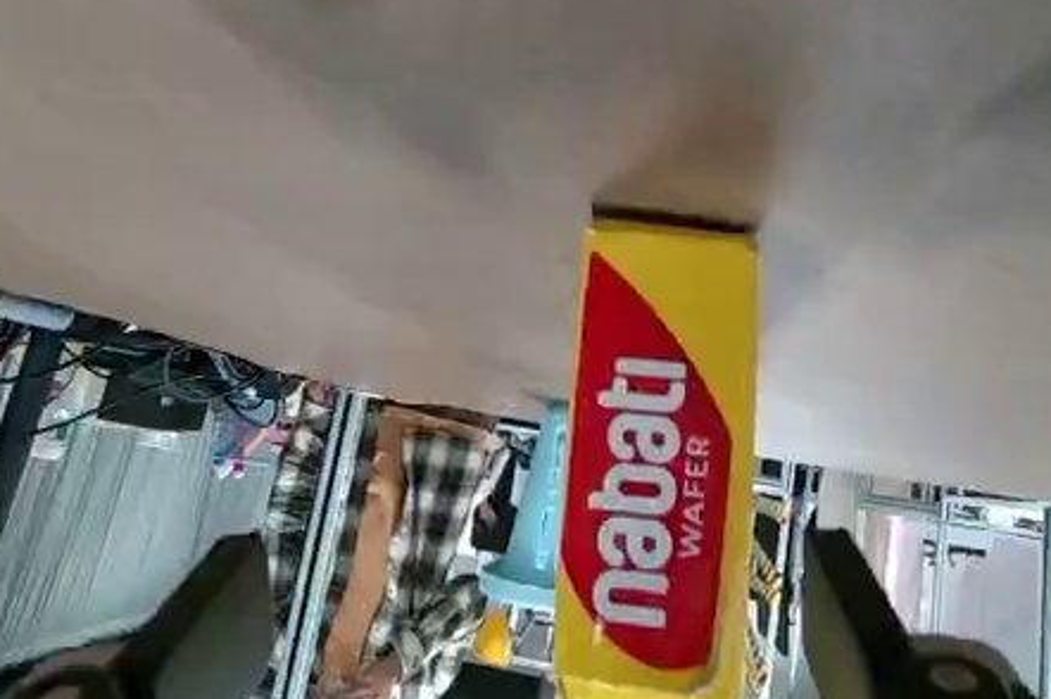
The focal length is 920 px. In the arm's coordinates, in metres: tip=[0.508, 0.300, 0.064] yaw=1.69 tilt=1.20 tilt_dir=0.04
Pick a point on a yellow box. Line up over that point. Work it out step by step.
Yellow box: at (652, 581)
Where the gripper would land: (612, 173)
Error right in the picture ~ 0.020 m
Error up in the picture ~ -0.011 m
Picture right, in the arm's axes = (cos(yaw), sin(yaw)) = (cos(1.69), sin(1.69)) = (-0.119, 0.993)
Picture up, in the arm's axes = (-sin(yaw), cos(yaw)) = (-0.993, -0.119)
Move = error right * picture right + error up * picture up = 0.020 * (-0.119, 0.993) + (-0.011) * (-0.993, -0.119) = (0.009, 0.021) m
New position = tip + move = (0.508, 0.300) + (0.009, 0.021) = (0.517, 0.321) m
Length of the move = sqrt(0.009**2 + 0.021**2) = 0.023 m
Lined up already (within 0.02 m)? 0.023 >= 0.02, so no
